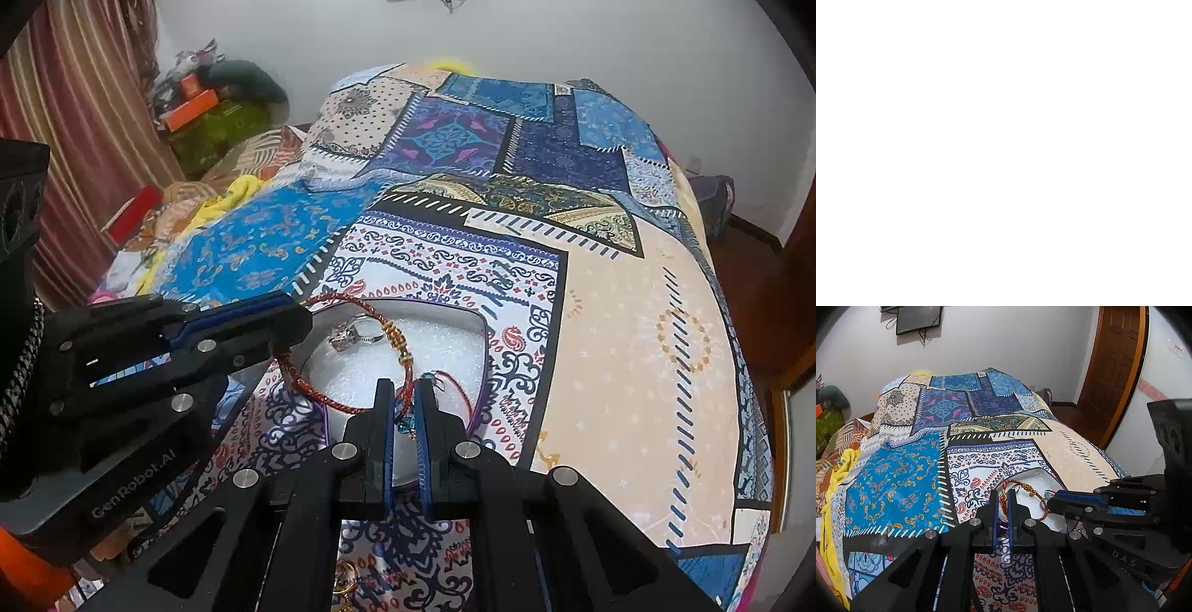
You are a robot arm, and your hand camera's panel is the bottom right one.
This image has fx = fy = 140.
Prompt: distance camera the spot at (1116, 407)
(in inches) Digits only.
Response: 50.2

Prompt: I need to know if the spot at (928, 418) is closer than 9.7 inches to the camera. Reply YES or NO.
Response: NO

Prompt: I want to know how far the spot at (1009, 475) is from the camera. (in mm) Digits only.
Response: 223

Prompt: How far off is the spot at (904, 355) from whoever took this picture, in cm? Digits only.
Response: 81.2

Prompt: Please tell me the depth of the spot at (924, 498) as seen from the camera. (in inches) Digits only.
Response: 6.9

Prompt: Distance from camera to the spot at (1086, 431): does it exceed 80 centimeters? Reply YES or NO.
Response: YES

